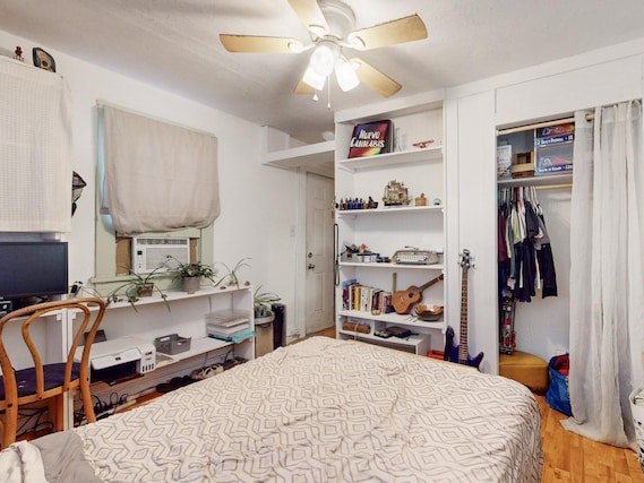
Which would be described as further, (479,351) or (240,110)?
(240,110)

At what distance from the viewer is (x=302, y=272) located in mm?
4254

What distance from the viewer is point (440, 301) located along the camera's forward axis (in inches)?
121

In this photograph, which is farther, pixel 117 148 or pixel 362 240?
pixel 362 240

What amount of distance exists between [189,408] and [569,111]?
2.84m

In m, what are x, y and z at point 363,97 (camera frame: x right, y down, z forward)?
(0.36, -1.23, 2.99)

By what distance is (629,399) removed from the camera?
6.70ft

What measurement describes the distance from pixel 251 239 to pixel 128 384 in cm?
168

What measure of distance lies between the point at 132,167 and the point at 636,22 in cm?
330

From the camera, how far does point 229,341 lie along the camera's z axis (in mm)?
2953

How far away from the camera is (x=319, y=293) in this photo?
15.0ft

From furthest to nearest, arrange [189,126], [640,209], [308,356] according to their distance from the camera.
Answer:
[189,126]
[640,209]
[308,356]

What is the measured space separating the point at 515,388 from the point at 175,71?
9.30 ft

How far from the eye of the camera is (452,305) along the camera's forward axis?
2.79 meters

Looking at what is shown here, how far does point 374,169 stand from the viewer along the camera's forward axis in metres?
3.42

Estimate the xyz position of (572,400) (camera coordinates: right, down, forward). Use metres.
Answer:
(1.63, 1.04, 2.29)

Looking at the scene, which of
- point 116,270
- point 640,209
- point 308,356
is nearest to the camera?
point 308,356

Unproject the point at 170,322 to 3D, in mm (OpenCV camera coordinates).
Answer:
(-1278, 685, 2903)

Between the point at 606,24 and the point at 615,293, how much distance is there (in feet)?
5.14

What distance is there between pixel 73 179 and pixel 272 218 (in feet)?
6.49

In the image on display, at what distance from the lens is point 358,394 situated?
137 cm

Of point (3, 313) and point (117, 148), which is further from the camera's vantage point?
point (117, 148)

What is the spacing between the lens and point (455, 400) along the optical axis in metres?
1.33
